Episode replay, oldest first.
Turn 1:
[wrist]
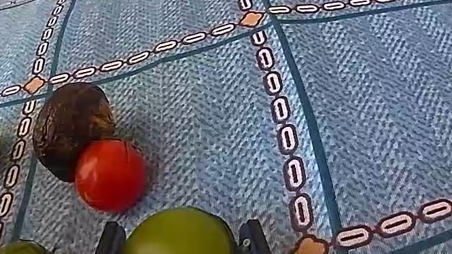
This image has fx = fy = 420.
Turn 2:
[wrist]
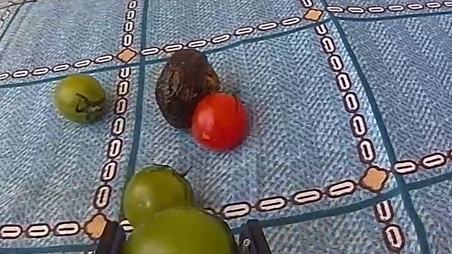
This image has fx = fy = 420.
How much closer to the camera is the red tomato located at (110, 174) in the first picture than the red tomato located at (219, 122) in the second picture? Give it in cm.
4.5
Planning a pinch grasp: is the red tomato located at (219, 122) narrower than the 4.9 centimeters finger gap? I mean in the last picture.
Yes
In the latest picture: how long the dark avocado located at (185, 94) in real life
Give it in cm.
3.6
